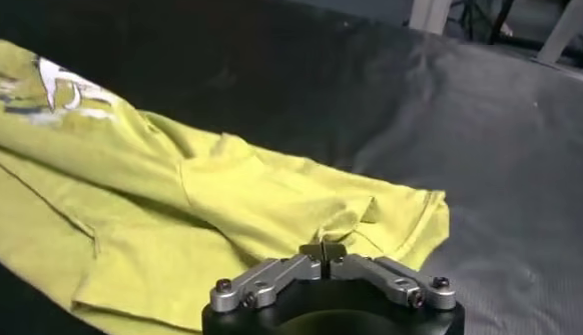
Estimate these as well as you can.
Operator: What depth would a depth sensor at the camera report for the point at (150, 137)?
Robot: Roughly 32.7 centimeters.
Operator: What depth would a depth sensor at the camera report for the point at (411, 181)?
Robot: Roughly 31.0 centimeters.
Operator: What depth would a depth sensor at the camera report for the point at (232, 70)?
Robot: Roughly 44.0 centimeters.
Operator: What depth would a depth sensor at the camera report for the point at (280, 177)?
Robot: Roughly 30.1 centimeters.
Operator: What depth would a depth sensor at the camera report for the point at (156, 57)?
Robot: Roughly 46.6 centimeters.
Operator: What depth would a depth sensor at the camera report for the point at (37, 143)?
Robot: Roughly 32.0 centimeters.
Operator: Checking: how far is the point at (321, 12) from my camera right now?
Robot: Roughly 55.5 centimeters.
